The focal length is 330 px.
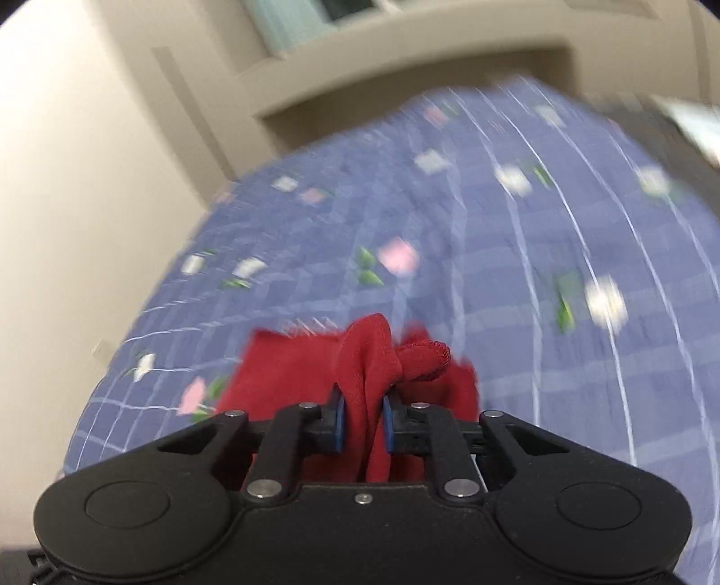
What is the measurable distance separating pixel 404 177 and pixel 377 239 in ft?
0.56

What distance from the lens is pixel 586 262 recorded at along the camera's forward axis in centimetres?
27.0

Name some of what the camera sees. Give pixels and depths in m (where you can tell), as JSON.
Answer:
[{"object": "red garment", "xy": [360, 368]}, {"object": "bed cover", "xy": [517, 269], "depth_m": 0.290}]

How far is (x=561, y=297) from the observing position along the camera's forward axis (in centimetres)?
25.6

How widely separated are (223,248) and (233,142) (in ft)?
3.50

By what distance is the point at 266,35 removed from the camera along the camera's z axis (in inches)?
50.15

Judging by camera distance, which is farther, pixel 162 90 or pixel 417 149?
pixel 162 90

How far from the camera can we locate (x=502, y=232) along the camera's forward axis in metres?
0.34

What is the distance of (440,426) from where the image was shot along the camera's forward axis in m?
0.09

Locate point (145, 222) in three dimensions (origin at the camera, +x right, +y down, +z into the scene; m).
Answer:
(-1.026, -0.412, 1.302)

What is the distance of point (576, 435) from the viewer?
180 millimetres

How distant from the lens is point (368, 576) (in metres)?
0.04

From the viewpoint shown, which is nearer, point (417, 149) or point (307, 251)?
point (307, 251)

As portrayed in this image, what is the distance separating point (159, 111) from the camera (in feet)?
4.03

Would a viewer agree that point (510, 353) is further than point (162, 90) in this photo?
No

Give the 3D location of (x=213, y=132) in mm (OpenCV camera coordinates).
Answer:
(-713, -840, 1326)

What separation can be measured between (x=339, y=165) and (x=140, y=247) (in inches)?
44.81

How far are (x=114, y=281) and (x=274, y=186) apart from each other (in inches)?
37.53
